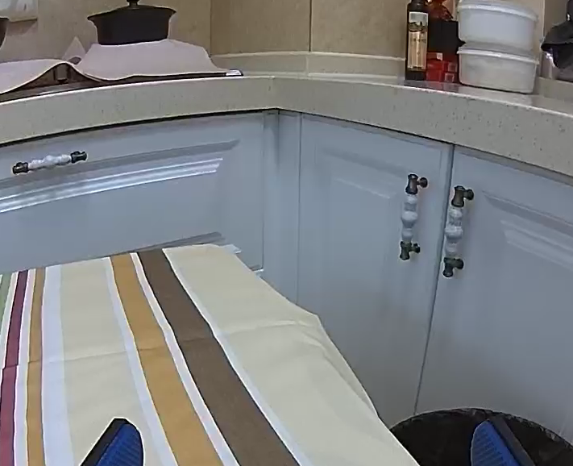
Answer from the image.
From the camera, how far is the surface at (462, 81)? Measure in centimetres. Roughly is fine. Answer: 100 centimetres.
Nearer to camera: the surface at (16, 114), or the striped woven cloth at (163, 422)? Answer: The striped woven cloth at (163, 422).
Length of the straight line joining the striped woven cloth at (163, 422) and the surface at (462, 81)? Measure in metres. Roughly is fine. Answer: 0.96 metres.
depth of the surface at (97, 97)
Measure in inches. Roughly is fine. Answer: 27 inches.
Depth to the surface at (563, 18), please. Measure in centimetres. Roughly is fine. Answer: 96 centimetres.
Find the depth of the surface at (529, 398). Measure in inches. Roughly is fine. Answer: 21 inches.
